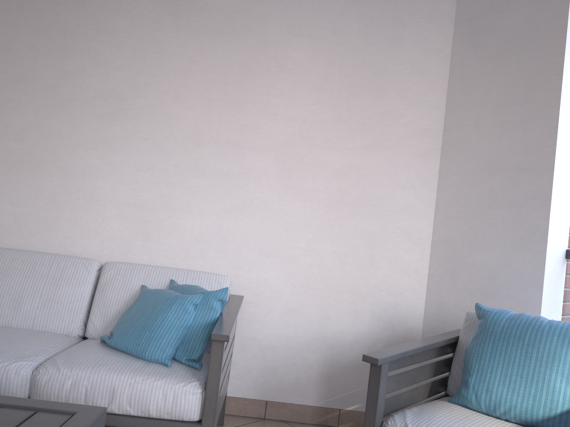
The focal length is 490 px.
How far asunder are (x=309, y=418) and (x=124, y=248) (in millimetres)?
1364

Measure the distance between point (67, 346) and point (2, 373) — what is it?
15.2 inches

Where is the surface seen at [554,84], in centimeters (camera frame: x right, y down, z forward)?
(131, -63, 240)

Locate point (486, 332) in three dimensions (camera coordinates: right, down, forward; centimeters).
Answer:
(80, 47, 196)

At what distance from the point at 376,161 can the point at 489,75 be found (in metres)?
0.74

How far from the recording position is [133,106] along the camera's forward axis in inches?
108

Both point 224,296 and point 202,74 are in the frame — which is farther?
point 202,74

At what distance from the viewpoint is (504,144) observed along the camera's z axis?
8.30 feet

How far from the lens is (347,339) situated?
8.86 feet

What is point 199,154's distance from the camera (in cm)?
273

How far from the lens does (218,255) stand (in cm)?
271

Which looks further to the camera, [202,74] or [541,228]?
[202,74]

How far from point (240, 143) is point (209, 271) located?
2.38 feet

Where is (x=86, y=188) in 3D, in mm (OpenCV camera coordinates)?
(-1089, -139, 2708)

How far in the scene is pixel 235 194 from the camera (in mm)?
2724

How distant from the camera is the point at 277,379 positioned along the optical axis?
2682 millimetres

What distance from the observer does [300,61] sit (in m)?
2.77

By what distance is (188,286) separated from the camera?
7.57ft

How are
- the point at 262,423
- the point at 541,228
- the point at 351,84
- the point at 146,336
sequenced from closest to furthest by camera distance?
the point at 146,336, the point at 541,228, the point at 262,423, the point at 351,84

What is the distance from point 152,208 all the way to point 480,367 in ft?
5.90

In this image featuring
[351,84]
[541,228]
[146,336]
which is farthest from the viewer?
[351,84]

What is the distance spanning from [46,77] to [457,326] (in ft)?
8.55

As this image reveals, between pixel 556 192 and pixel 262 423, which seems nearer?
pixel 556 192
